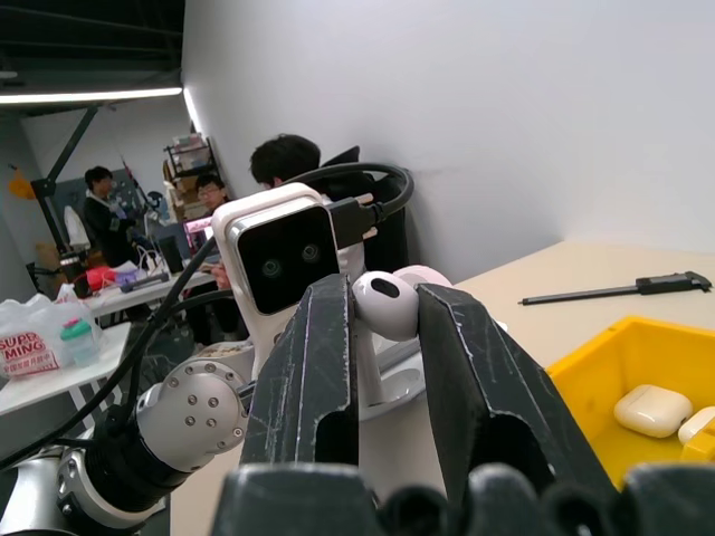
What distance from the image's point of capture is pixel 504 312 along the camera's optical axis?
2.074 feet

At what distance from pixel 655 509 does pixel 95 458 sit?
28.5cm

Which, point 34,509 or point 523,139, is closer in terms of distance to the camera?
point 34,509

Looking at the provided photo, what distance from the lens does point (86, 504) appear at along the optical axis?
24.4cm

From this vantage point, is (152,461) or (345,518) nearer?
(345,518)

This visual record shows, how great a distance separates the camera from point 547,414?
0.061 metres

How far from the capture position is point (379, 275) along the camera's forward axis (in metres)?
0.100

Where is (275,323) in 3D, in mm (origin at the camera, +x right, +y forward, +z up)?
(-36, 195, -23)

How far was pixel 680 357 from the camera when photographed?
0.353m

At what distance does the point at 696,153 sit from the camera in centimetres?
63.7

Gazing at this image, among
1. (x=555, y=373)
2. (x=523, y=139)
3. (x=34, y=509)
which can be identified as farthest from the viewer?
(x=523, y=139)

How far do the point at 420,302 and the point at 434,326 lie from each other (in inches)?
0.48

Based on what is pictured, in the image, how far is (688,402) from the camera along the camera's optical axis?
33.9 centimetres

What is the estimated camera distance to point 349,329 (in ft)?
0.232

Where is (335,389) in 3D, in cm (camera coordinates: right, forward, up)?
(-0.3, 6.0, -1.6)

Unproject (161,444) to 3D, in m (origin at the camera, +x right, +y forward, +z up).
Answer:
(-0.109, 0.244, -0.097)

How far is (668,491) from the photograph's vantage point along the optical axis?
0.146 ft

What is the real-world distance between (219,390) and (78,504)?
0.105 m

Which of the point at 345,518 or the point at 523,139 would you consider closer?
the point at 345,518

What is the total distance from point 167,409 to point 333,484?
229 millimetres

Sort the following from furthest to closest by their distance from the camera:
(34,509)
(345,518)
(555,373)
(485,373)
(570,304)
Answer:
(570,304), (555,373), (34,509), (485,373), (345,518)

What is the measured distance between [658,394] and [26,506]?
17.26 inches

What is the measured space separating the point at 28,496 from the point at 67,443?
0.031 meters
